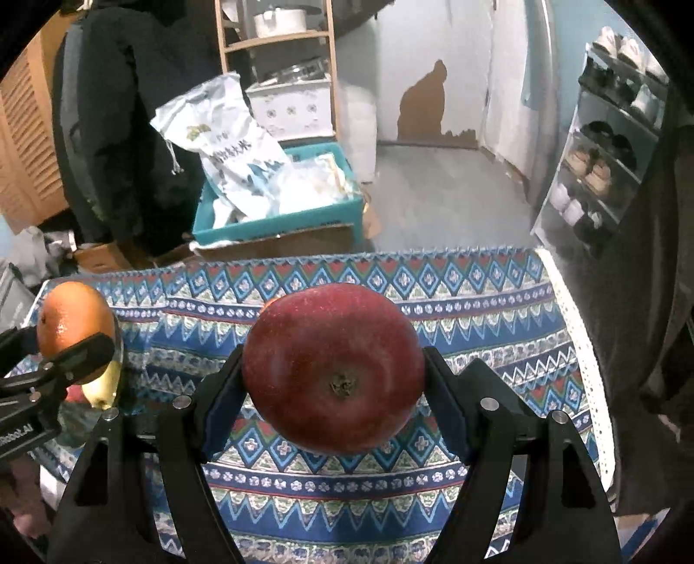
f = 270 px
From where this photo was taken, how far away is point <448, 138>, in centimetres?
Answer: The camera is 142.5 centimetres from point <448, 138>.
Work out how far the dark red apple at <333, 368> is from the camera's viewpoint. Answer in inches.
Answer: Looks like 3.3 inches.
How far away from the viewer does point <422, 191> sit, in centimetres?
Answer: Its depth is about 113.9 centimetres.
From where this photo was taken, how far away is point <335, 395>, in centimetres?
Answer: Roughly 8.3 centimetres from the viewpoint.
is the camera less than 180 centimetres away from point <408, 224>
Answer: Yes
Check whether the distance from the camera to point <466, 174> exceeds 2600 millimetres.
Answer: No
